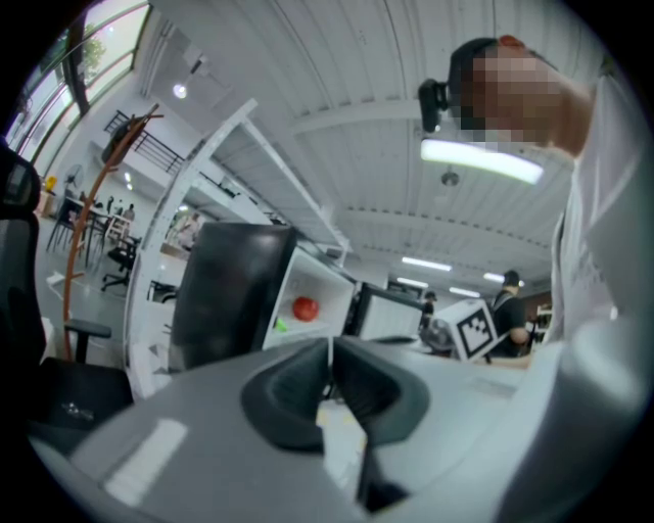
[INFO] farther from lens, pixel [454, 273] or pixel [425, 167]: Pixel [454, 273].
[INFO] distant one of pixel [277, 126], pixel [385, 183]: Pixel [385, 183].
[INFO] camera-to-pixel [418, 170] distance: 1.60 metres.
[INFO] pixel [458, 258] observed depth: 3.32 metres.
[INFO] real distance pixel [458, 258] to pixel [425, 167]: 3.05 metres.
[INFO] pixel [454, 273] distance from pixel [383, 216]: 3.52 metres.
